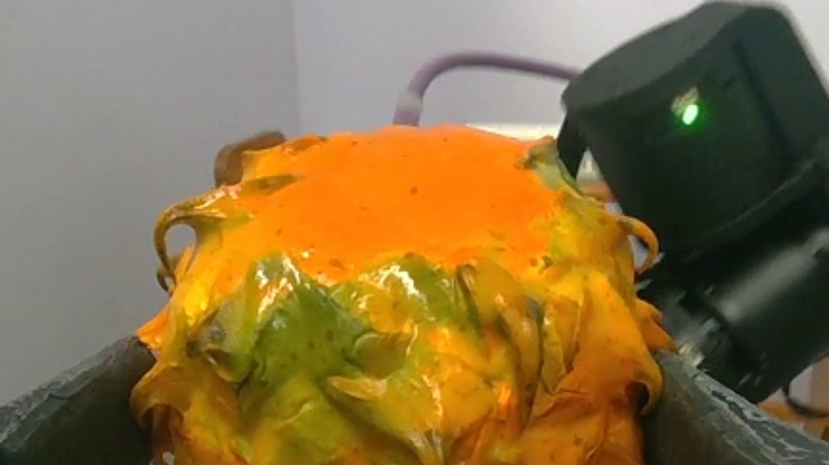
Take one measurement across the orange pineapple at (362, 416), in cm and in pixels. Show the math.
Physical size ≈ 8.1 cm
Opposite edges: (133, 394), (643, 444)
Apparent size = √((643 - 133)² + (444 - 394)²) = 512 px
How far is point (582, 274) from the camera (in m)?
0.127
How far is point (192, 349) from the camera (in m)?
0.123
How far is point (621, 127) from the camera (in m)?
0.242
